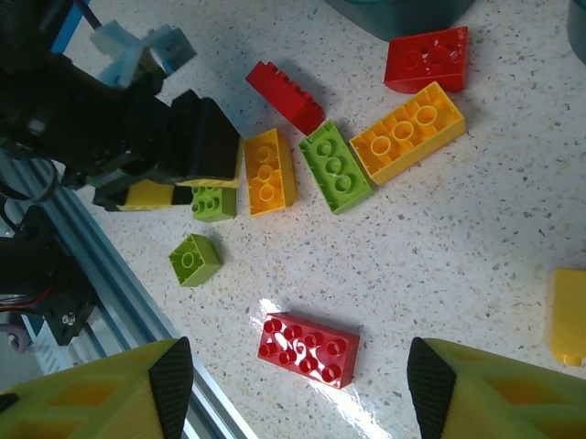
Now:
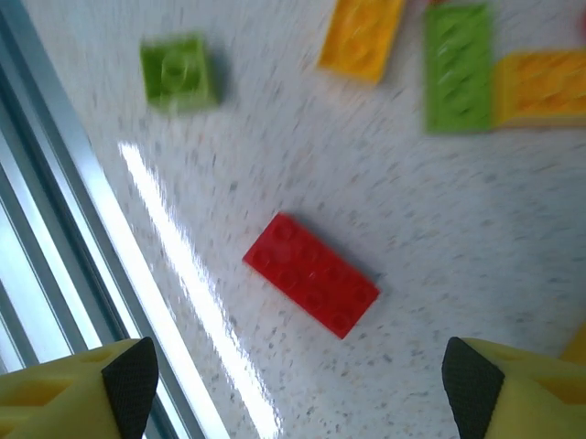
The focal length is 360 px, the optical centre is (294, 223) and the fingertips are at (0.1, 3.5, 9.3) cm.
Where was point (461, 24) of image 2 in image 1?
[324, 137]
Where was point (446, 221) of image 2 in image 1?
[386, 264]
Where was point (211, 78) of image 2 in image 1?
[212, 252]
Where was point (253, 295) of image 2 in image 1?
[285, 381]
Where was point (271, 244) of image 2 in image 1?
[269, 338]
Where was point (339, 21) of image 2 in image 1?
[252, 183]
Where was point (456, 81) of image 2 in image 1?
[336, 172]
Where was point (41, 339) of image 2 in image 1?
out of view
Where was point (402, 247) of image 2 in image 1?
[365, 299]
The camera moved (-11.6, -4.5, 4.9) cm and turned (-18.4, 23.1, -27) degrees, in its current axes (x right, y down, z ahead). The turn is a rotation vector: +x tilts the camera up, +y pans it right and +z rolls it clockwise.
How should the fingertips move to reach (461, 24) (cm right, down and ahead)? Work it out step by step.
In image 1: (324, 137)
Lens distortion: small
Corrected for the turn = (324, 137) rotated by (18.4, -23.1, 27) degrees = (247, -10)
Disparity in x = 247 - 461 = -214 px
Pixels from centre = 247 - 294 = -47 px
Depth = (focal length × move right - pixels from centre × move ahead) / disparity = (360 × (-11.6) - (-47) × 4.9) / (-214) = (-4176 - (-230.3)) / (-214) = -3945.7 / (-214) = 18.4 cm
Right of the camera ≈ 8.7 cm
Down from the camera ≈ -10.3 cm
From the fingertips = (right, down, depth) - fingertips = (8.7, -10.3, 18.4) - (0.1, 3.5, 9.3) = (8.6, -13.8, 9.1) cm
Between the fingers? no
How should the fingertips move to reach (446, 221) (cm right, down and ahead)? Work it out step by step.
In image 1: (386, 264)
Lens distortion: small
Corrected for the turn = (386, 264) rotated by (18.4, -23.1, 27) degrees = (242, 153)
Disparity in x = 242 - 446 = -204 px
Pixels from centre = 242 - 294 = -52 px
Depth = (focal length × move right - pixels from centre × move ahead) / disparity = (360 × (-11.6) - (-52) × 4.9) / (-204) = (-4176 - (-254.8)) / (-204) = -3921.2 / (-204) = 19.2 cm
Right of the camera = (x - centre x) × depth / focal length = (446 - 294) × 19.2 / 360 = 8.1 cm
Down from the camera = (y - centre y) × depth / focal length = (221 - 223) × 19.2 / 360 = -0.1 cm
From the fingertips = (right, down, depth) - fingertips = (8.1, -0.1, 19.2) - (0.1, 3.5, 9.3) = (8.0, -3.6, 9.9) cm
Between the fingers? no
